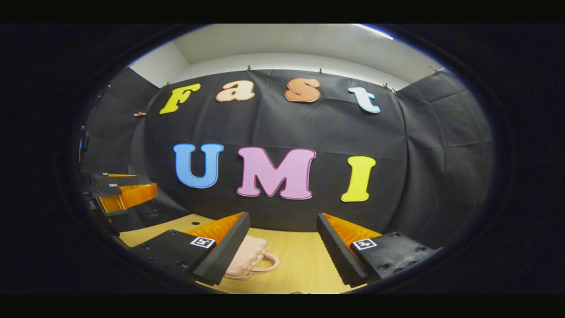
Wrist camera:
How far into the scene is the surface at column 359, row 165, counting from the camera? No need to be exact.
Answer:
The camera is 23 in from the surface at column 359, row 165.
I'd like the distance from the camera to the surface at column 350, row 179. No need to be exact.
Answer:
The camera is 24 in from the surface at column 350, row 179.
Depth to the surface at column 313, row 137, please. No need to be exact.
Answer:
Depth: 23 in.
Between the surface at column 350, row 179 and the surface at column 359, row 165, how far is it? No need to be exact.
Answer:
Estimated: 4 in.
